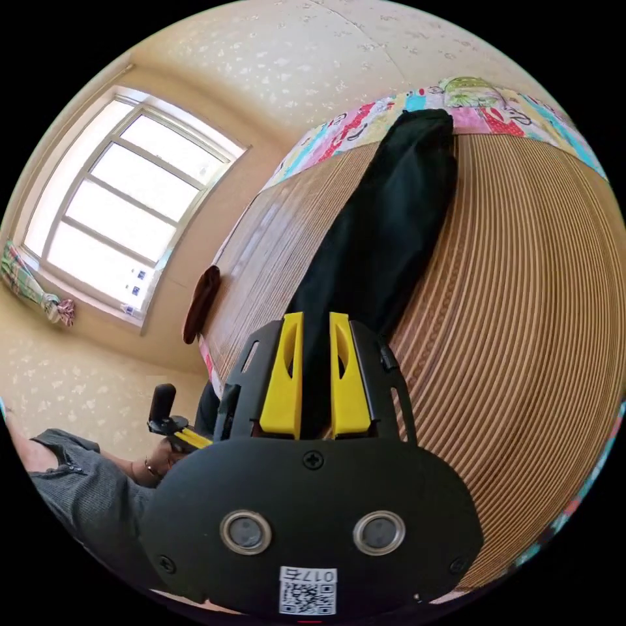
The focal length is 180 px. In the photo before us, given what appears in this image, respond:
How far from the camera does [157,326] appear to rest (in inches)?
46.37

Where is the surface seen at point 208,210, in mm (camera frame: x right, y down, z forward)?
(-821, -861, 1140)

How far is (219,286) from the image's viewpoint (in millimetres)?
728

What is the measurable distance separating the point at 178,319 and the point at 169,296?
0.690 feet

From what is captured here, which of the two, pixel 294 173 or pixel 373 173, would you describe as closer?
pixel 373 173

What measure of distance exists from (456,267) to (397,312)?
0.361 feet

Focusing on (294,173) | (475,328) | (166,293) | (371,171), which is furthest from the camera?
(166,293)

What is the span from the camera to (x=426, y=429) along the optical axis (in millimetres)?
167

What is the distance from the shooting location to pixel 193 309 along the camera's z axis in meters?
0.659

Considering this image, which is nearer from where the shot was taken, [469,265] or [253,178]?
[469,265]

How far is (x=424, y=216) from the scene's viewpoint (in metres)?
0.226

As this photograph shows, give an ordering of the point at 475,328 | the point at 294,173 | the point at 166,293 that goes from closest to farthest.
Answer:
1. the point at 475,328
2. the point at 294,173
3. the point at 166,293

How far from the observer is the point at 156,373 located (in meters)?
1.186

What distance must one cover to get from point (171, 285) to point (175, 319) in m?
0.283

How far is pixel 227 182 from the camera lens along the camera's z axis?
1128 millimetres

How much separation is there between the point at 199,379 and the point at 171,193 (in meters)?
1.682

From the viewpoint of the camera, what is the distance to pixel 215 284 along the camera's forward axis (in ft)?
2.247

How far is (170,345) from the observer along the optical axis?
4.228 feet

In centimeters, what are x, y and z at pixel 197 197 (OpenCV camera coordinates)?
(-97.9, -103.9, 114.8)

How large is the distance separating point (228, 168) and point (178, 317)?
129.6 centimetres

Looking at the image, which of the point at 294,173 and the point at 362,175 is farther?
the point at 294,173

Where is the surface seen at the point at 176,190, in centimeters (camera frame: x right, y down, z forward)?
(-115.8, -109.6, 103.3)

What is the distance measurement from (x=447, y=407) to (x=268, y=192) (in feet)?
3.441
